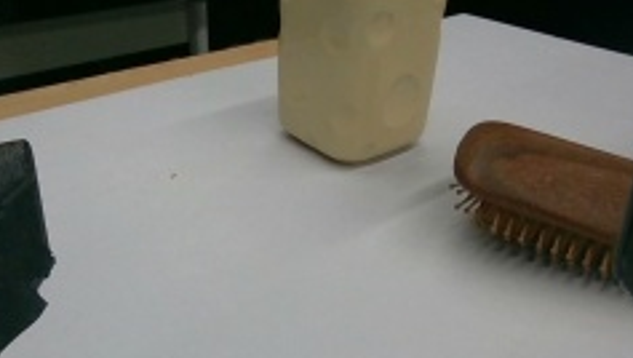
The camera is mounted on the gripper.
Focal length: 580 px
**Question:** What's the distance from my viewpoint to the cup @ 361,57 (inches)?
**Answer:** 13.0

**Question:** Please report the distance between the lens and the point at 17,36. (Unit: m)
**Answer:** 1.583

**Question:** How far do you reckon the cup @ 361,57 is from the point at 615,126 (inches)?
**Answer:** 9.4

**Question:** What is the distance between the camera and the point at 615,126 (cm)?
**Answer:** 45.2

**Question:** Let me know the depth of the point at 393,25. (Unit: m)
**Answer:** 0.329

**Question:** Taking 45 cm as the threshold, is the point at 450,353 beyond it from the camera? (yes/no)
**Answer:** no

